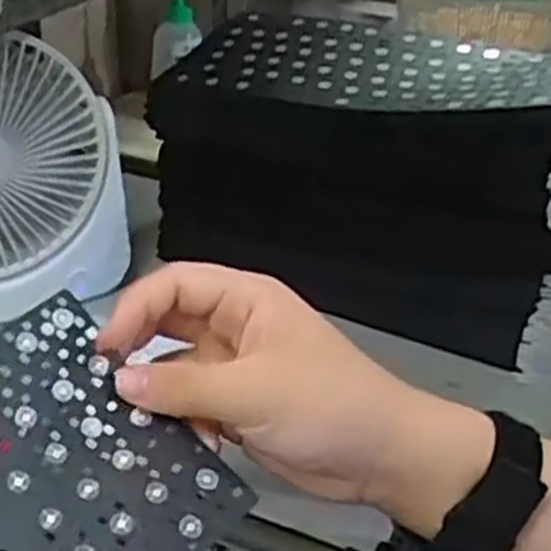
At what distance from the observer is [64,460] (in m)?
0.349

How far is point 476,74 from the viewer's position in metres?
0.609

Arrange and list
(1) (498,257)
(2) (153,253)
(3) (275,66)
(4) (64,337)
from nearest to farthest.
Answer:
1. (4) (64,337)
2. (1) (498,257)
3. (3) (275,66)
4. (2) (153,253)

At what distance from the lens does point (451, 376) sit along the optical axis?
1.986 feet

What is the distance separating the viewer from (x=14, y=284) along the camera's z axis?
62.4 centimetres

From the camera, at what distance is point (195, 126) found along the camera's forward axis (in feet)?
2.031

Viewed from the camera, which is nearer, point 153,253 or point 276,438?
point 276,438

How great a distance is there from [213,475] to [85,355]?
0.239 ft

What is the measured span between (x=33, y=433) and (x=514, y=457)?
191 millimetres

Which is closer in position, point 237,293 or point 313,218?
point 237,293

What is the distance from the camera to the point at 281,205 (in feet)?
2.007

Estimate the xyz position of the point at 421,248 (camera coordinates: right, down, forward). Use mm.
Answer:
(94, -17, 591)

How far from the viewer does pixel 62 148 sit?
0.604 meters

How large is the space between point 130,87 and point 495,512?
841mm

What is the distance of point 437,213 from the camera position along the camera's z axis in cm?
56.1

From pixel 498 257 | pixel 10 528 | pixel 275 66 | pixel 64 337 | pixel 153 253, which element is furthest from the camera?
pixel 153 253

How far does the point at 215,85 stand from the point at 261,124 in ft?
0.167

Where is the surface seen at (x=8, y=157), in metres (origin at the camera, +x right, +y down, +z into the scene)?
(-0.174, -0.077, 0.575)

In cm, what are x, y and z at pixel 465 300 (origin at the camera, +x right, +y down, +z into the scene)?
(12.2, 1.7, 59.6)

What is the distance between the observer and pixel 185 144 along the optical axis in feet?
2.054

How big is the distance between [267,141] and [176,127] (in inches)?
2.89

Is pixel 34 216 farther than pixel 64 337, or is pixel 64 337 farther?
pixel 34 216

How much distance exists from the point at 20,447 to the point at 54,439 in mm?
13
